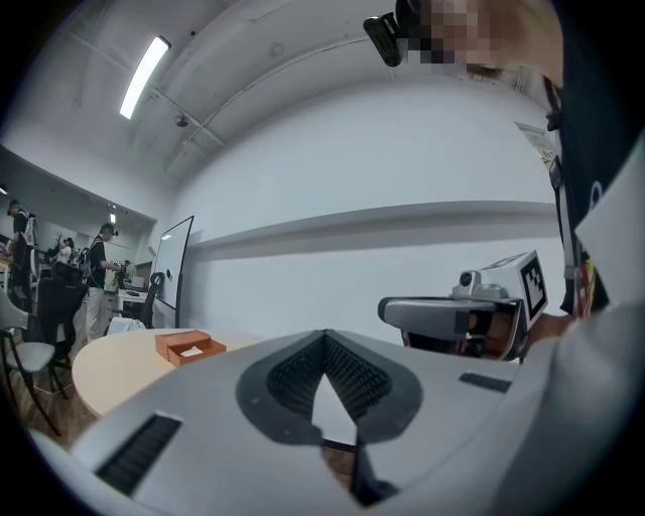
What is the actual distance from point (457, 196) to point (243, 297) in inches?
59.70

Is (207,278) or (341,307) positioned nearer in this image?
(341,307)

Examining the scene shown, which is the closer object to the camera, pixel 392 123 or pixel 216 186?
pixel 392 123

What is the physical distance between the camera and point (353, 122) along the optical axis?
922mm

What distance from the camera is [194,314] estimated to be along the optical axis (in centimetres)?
135.1

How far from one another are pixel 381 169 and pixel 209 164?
2535 mm

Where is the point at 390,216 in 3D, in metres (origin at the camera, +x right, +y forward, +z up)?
(0.361, 0.765, 0.222)

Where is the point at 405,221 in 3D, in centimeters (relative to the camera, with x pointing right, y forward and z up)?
(45.6, 77.3, 20.0)

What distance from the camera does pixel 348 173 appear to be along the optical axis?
0.815 m

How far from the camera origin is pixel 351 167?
818 millimetres

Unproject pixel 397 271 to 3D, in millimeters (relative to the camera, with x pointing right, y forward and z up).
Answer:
(384, 739, -75)

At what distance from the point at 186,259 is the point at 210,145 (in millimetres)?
1791

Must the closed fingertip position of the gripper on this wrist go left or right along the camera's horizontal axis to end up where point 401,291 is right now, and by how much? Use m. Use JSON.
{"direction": "right", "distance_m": 0.387}

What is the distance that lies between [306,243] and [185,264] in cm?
188.6

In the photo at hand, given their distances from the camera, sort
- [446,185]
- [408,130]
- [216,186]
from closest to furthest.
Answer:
[446,185]
[408,130]
[216,186]

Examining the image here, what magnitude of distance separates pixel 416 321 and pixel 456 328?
0.034m

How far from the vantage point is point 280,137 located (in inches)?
47.31

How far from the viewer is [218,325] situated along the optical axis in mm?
1157

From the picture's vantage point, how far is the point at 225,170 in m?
1.470

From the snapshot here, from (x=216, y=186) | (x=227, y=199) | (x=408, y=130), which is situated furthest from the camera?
(x=216, y=186)

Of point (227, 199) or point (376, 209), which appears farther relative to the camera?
point (227, 199)

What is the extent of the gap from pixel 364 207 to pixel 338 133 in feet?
2.320

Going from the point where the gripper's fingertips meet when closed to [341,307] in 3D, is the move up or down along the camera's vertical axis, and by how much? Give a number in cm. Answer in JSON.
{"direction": "down", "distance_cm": 22.5}

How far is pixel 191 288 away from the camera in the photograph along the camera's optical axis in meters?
1.459

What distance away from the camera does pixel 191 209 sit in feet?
5.298

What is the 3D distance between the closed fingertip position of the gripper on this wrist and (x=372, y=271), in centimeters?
72.5

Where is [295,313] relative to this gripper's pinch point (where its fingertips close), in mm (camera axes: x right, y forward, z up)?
(-179, 790, -299)
